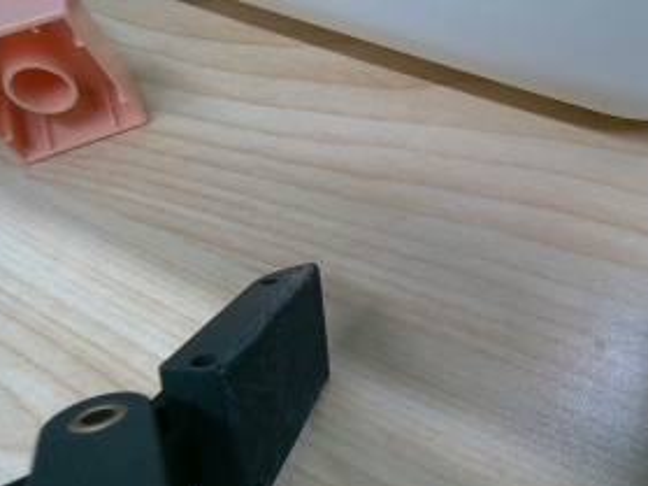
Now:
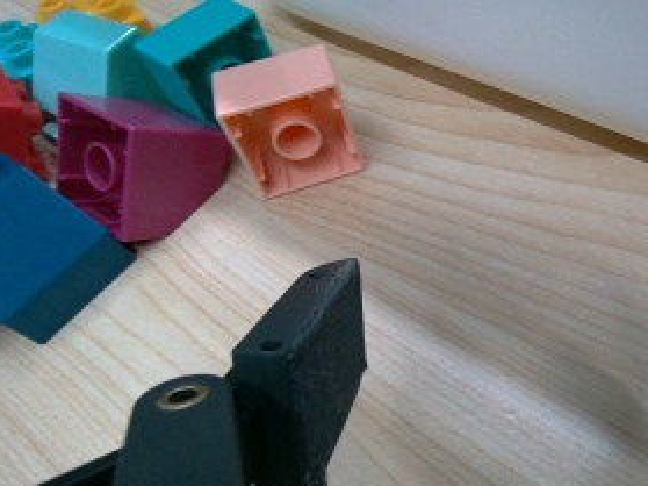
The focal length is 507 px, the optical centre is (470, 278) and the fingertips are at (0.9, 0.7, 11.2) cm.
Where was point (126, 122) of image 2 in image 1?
out of view
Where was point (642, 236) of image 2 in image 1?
[455, 170]
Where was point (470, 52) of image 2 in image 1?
out of view
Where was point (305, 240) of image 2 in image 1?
[74, 209]
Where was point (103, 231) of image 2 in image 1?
out of view
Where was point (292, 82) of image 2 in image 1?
[10, 14]
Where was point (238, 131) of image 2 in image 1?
out of view
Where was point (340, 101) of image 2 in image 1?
[83, 37]
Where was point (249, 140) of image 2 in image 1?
out of view
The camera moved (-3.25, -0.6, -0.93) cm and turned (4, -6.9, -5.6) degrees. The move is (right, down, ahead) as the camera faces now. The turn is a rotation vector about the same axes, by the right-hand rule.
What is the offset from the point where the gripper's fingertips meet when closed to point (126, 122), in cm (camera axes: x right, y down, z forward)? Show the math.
Match in image 1: out of view, so can't triangulate
Depth ≈ 12.8 cm
Right of the camera = (x − centre x) × depth / focal length = (126 − 470) × 12.8 / 507 = -8.7 cm
Down from the camera = (y − centre y) × depth / focal length = (122 − 278) × 12.8 / 507 = -3.9 cm
Offset = (right, down, depth) − fingertips = (-8.7, -3.9, 12.8) − (0.9, 0.7, 11.2) = (-9.6, -4.6, 1.6) cm
Would the fingertips close on that exact spot? no
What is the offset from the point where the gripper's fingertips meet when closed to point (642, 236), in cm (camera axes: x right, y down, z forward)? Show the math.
Match in image 1: (455, 170)
Lens distortion: small
With the camera's turn undone = (455, 170) rotated by (-4, 6.9, 5.6) degrees = (525, 208)
Parallax in x = 525 − 642 = -117 px
Pixels from centre = 525 − 470 = 55 px
Depth = (focal length × move right − pixels from centre × move ahead) / parallax = (507 × (-3.25) − 55 × (-0.93)) / (-117) = (-1647.75 − (-51.15)) / (-117) = -1596.6 / (-117) = 13.6 cm
Right of the camera = (x − centre x) × depth / focal length = (642 − 470) × 13.6 / 507 = 4.6 cm
Down from the camera = (y − centre y) × depth / focal length = (236 − 278) × 13.6 / 507 = -1.1 cm
Offset = (right, down, depth) − fingertips = (4.6, -1.1, 13.6) − (0.9, 0.7, 11.2) = (3.7, -1.8, 2.4) cm
Would the fingertips close on that exact spot? no
